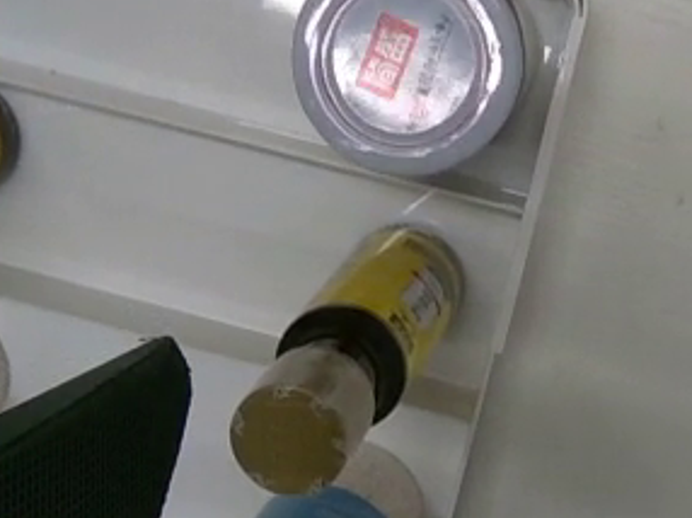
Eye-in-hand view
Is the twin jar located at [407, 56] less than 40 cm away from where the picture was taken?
Yep.
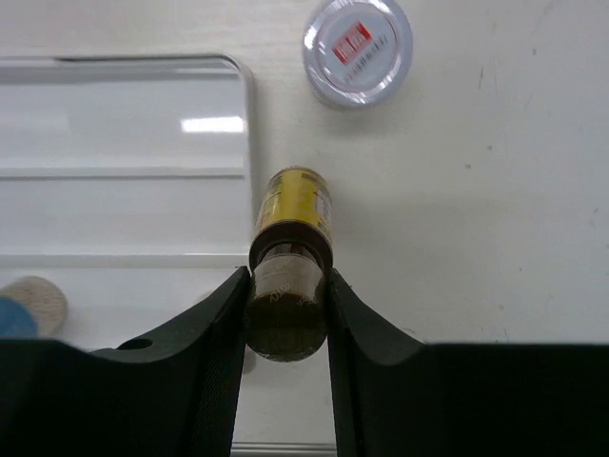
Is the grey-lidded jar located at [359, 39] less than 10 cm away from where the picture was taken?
Nope.
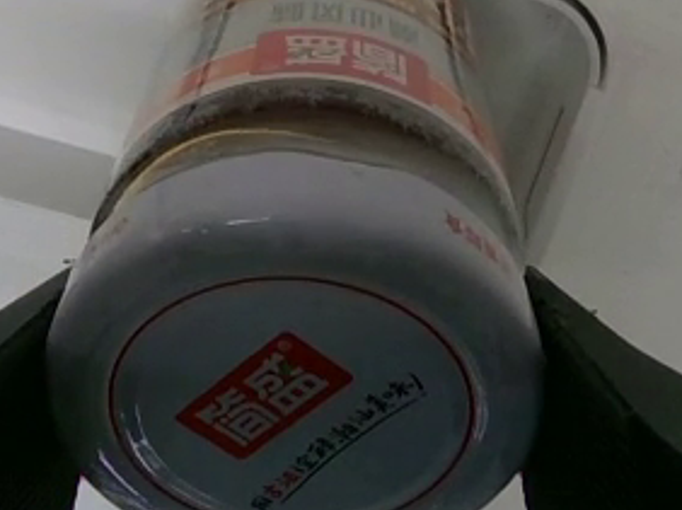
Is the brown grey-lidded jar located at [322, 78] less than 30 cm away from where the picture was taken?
Yep.
